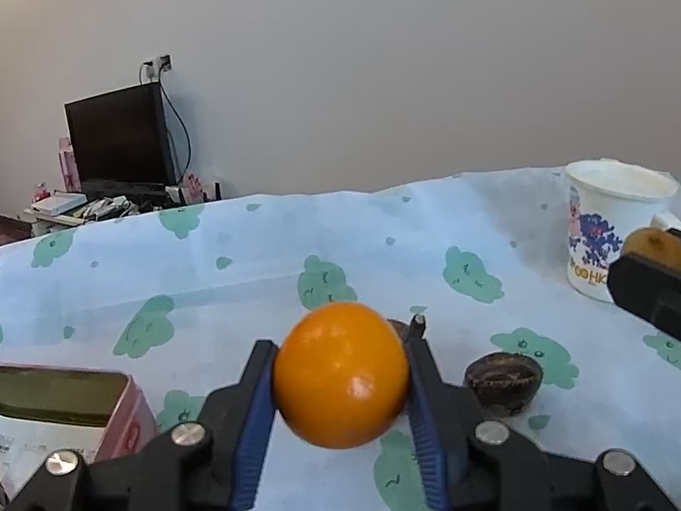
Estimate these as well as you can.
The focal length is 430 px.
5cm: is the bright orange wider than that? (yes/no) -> No.
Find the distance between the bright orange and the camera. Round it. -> Around 10cm.
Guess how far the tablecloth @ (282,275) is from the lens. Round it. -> Around 35cm.
